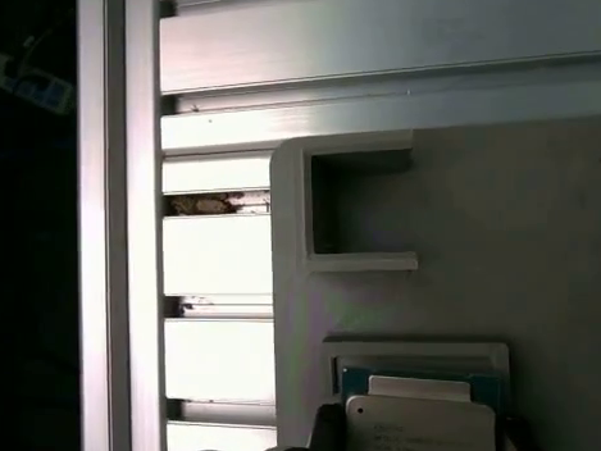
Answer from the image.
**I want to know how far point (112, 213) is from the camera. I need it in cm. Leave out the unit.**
19.9

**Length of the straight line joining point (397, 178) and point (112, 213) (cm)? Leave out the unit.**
11.2

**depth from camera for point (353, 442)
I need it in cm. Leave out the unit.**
15.9

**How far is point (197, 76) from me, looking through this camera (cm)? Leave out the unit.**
19.9

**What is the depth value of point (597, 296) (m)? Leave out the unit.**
0.167

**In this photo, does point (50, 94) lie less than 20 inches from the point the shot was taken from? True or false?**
False.

